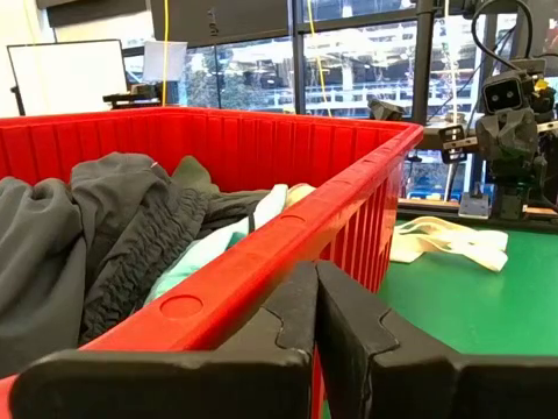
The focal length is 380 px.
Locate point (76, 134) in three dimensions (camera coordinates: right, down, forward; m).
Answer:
(-0.272, -0.100, 0.501)

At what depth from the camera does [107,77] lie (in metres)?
3.573

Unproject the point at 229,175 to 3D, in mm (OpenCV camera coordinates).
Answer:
(-84, -58, 644)

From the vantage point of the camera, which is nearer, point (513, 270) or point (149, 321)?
point (149, 321)

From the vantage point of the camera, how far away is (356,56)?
10.190 feet

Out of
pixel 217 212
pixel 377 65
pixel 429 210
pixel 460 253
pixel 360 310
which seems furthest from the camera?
pixel 377 65

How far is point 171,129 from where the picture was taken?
65.9cm

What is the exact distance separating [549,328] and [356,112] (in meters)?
3.031

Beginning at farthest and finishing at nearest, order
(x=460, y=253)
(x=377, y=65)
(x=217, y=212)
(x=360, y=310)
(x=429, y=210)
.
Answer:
1. (x=377, y=65)
2. (x=429, y=210)
3. (x=460, y=253)
4. (x=217, y=212)
5. (x=360, y=310)

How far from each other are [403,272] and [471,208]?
0.963 feet

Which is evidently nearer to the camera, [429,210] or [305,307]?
[305,307]

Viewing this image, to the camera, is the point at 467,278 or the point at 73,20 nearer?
the point at 467,278

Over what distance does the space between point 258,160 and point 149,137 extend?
0.187m

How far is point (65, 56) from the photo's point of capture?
3.603 meters

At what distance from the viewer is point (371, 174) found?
0.772 ft

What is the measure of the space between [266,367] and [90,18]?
4913mm

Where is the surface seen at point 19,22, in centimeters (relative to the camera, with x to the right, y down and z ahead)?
(-272.0, -195.3, 390.5)

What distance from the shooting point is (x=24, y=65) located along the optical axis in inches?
146.41

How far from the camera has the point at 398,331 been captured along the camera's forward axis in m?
0.065

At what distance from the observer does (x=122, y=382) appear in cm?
3.5

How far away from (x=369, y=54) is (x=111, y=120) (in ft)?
9.601

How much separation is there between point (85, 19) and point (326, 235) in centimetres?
486.1

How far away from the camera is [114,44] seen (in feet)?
11.412
